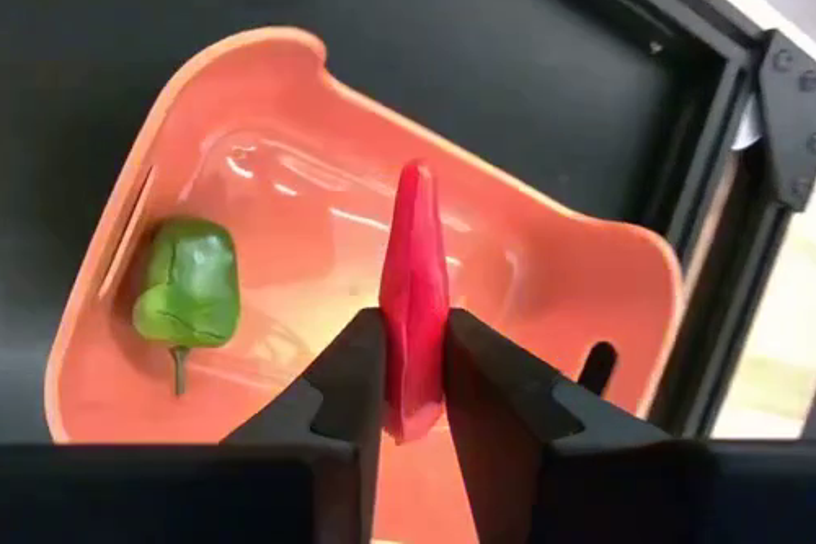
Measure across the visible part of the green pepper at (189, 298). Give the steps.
Physical size ~ 4.1 cm
Opposite edges: (173, 363), (210, 222)
Size in pixels = sqrt((210 - 173)**2 + (363 - 222)**2) = 146 px
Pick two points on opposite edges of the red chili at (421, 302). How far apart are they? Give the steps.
Physical size ~ 1.3 cm
Opposite edges: (379, 302), (449, 302)
Size in pixels = 449 - 379 = 70 px
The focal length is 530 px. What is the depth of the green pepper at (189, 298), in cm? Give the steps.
Distance from the camera = focal length * physical size / size in pixels = 530 * 4.1 / 146 = 14.9 cm
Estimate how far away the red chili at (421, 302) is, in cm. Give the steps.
Distance from the camera = focal length * physical size / size in pixels = 530 * 1.3 / 70 = 9.8 cm
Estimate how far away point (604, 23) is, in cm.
20.2
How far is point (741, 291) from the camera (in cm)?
23.8
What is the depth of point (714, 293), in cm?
24.2
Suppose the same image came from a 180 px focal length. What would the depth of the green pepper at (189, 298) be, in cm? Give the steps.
Distance from the camera = focal length * physical size / size in pixels = 180 * 4.1 / 146 = 5.1 cm
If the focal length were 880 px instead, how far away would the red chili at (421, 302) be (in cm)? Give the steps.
Distance from the camera = focal length * physical size / size in pixels = 880 * 1.3 / 70 = 16.3 cm
